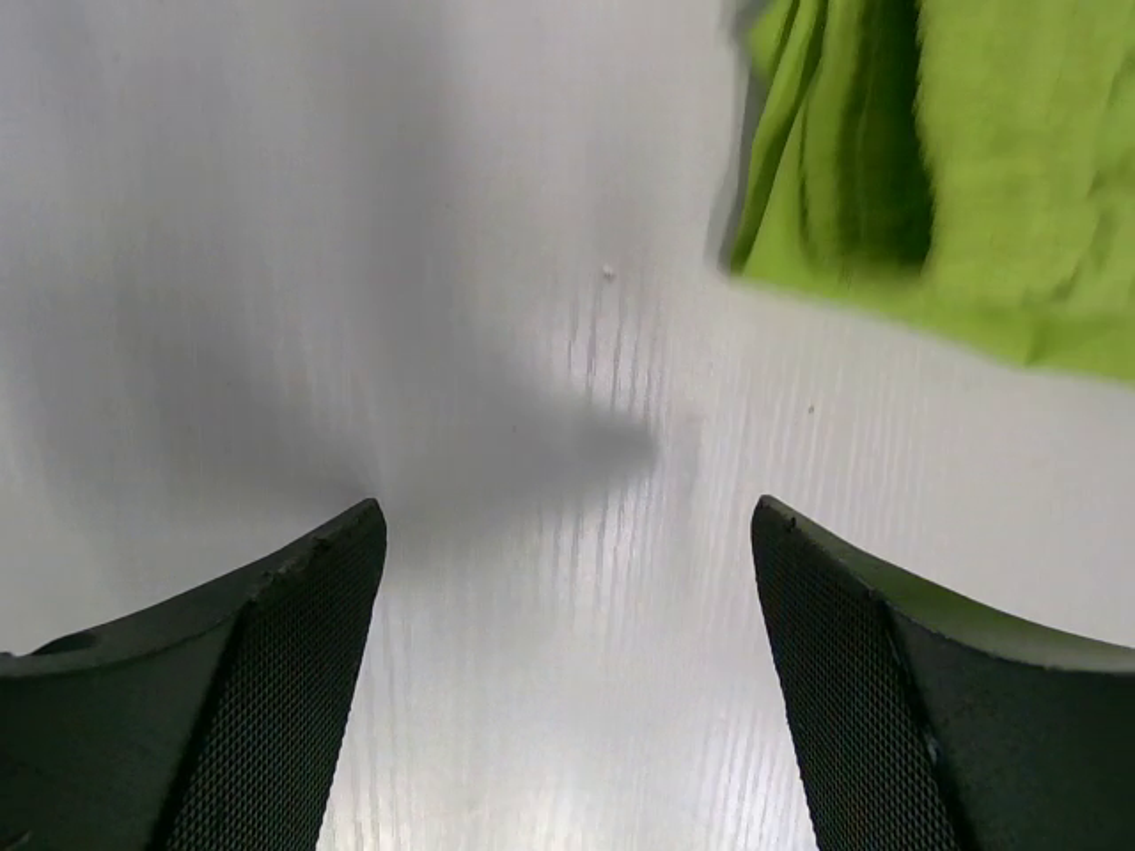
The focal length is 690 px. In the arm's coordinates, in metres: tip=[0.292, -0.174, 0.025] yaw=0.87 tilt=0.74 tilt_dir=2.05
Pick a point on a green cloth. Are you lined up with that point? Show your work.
Green cloth: pixel (944, 169)
Spot straight below the gripper: (534, 491)
Gap right in the picture ~ 0.099 m
Gap up in the picture ~ 0.075 m
Picture right, in the arm's axes = (cos(yaw), sin(yaw)) = (cos(0.87), sin(0.87)) = (0.645, 0.764)
Picture up, in the arm's axes = (-sin(yaw), cos(yaw)) = (-0.764, 0.645)
Move = gap right * picture right + gap up * picture up = 0.099 * (0.645, 0.764) + 0.075 * (-0.764, 0.645) = (0.007, 0.124) m
New position = tip + move = (0.292, -0.174) + (0.007, 0.124) = (0.299, -0.050) m
Distance to move = sqrt(0.007**2 + 0.124**2) = 0.124 m
Lined up (within 0.02 m)? 0.124 >= 0.02, so no
